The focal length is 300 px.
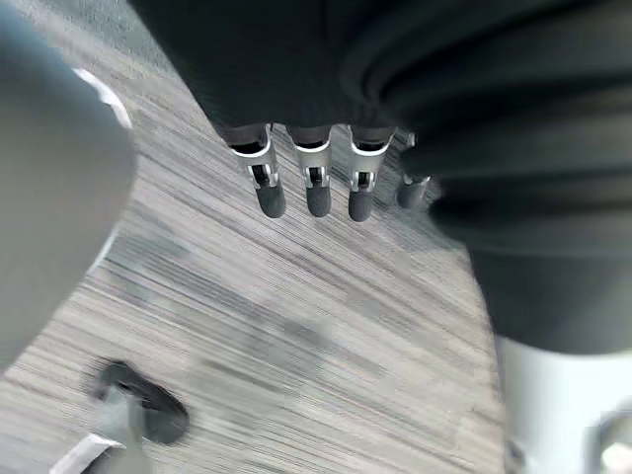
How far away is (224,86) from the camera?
7.7 centimetres

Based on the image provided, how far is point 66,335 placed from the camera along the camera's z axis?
51.0 cm

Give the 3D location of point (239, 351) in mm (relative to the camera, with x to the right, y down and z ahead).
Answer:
(-164, 203, 578)

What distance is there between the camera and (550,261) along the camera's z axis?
0.06 metres

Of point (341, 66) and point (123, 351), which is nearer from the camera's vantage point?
point (341, 66)

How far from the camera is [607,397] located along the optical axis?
7.2cm

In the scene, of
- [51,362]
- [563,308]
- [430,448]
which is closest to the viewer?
[563,308]

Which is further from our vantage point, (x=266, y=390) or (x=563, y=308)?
(x=266, y=390)

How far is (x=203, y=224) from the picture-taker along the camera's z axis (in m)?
0.53

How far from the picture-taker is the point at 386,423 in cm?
70.4

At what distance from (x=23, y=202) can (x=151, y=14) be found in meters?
0.08

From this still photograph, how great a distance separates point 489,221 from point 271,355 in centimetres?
59.8

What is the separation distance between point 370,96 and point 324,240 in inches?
20.55

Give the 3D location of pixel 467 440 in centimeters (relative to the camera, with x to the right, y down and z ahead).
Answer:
(37.6, 51.1, 78.6)

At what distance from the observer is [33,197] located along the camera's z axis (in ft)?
0.33

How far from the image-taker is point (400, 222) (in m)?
0.61

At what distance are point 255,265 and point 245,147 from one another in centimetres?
44.8

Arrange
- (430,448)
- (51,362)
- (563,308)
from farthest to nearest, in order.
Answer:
(430,448), (51,362), (563,308)

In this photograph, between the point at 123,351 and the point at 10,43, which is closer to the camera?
the point at 10,43

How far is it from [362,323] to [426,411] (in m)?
0.30

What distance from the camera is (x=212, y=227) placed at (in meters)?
0.53

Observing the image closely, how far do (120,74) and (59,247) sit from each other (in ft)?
1.51

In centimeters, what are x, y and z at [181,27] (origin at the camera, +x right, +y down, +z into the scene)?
(-3.0, -4.6, 6.3)
